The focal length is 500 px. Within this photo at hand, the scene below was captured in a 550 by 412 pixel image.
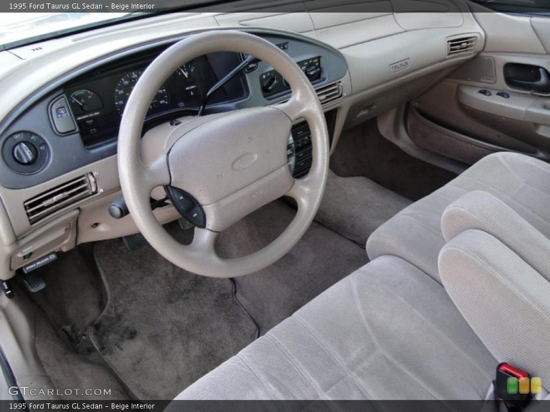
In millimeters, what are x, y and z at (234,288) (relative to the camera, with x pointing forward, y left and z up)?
(2023, 167, -334)

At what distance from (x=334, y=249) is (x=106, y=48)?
48.4 inches

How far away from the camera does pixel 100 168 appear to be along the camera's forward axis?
1.27m

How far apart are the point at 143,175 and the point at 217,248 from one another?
114cm

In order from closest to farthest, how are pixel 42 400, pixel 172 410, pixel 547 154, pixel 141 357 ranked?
pixel 172 410 → pixel 42 400 → pixel 141 357 → pixel 547 154

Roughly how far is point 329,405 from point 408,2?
1.83 metres

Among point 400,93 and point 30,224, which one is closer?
point 30,224

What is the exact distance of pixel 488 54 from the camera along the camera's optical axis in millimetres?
2295

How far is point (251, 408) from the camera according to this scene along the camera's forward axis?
102cm

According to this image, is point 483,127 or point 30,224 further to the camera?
point 483,127

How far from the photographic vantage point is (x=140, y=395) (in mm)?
1679

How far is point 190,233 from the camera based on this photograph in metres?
2.01

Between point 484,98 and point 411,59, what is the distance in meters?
0.48

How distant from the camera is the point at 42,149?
119 cm

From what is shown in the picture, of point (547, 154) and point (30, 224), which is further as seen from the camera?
point (547, 154)

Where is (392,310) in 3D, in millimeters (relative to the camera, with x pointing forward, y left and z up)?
(1210, -286, -254)

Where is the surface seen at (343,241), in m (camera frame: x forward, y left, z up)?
(2.18, -0.30, -0.15)

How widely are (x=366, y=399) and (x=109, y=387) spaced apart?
3.18ft

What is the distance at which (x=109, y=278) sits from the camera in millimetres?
1919

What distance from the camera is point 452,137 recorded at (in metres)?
2.54

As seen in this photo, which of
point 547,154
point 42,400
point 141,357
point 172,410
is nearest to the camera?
point 172,410

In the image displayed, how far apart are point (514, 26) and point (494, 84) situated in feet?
0.87

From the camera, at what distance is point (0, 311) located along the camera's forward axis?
150 centimetres
